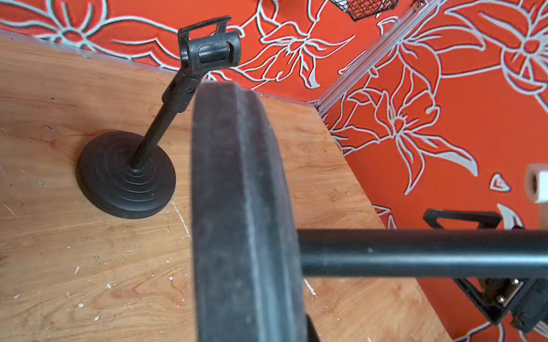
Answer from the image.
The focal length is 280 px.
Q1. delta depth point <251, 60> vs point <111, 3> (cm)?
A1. about 23.2 centimetres

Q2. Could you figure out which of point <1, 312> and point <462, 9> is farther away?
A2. point <462, 9>

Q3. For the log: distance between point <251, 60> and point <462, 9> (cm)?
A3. about 53.1 centimetres

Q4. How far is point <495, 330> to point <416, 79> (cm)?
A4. about 60.5 centimetres

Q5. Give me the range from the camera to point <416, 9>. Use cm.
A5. about 74.7 centimetres

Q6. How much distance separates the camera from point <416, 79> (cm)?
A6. about 77.5 centimetres

